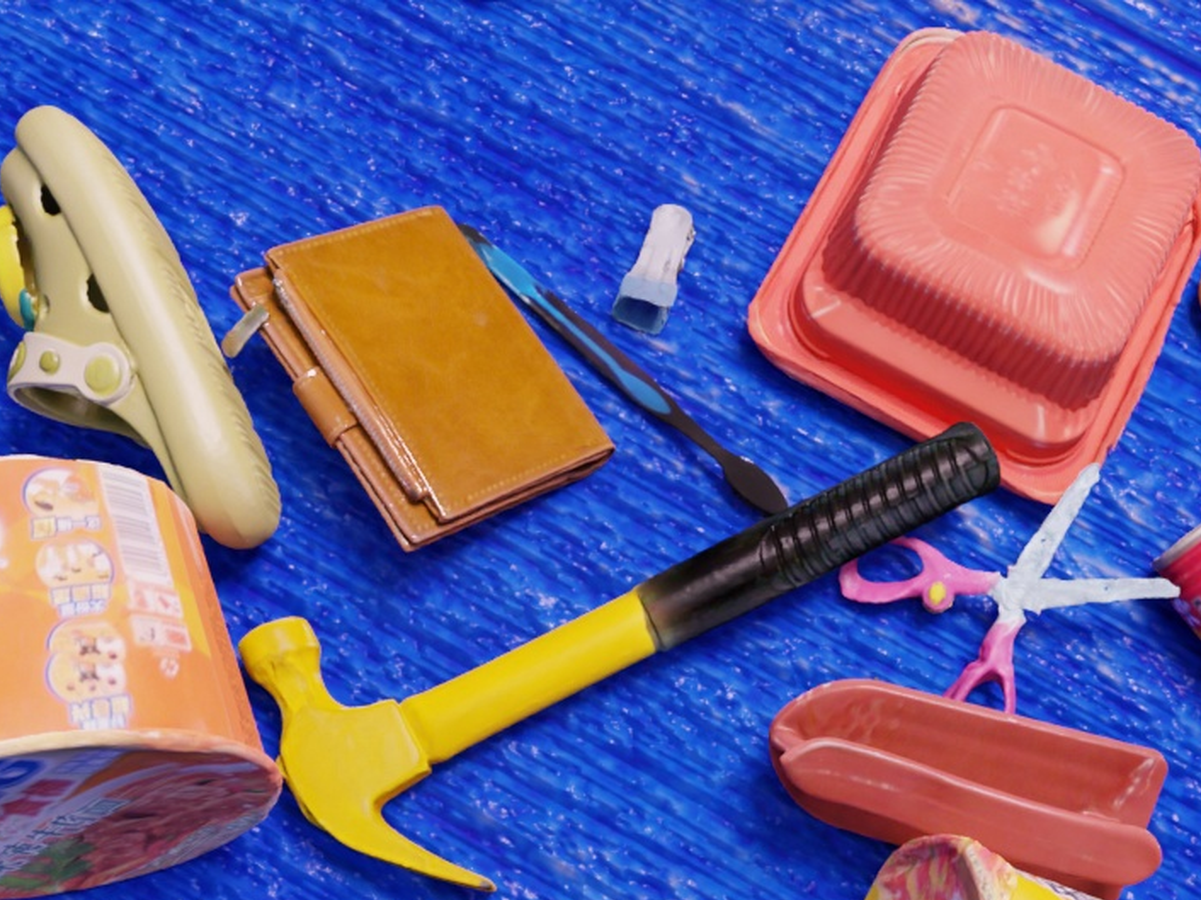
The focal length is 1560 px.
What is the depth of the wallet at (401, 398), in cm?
61.5
